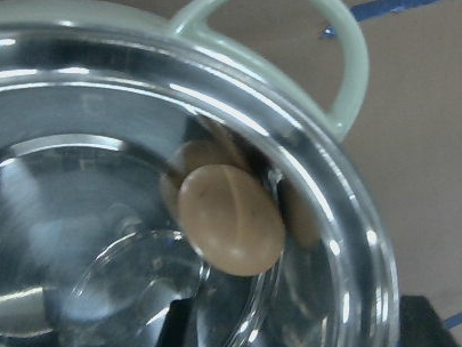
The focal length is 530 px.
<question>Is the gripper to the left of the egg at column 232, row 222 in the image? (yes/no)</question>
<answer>No.</answer>
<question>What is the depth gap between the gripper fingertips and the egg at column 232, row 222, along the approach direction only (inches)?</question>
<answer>3.4 in.</answer>
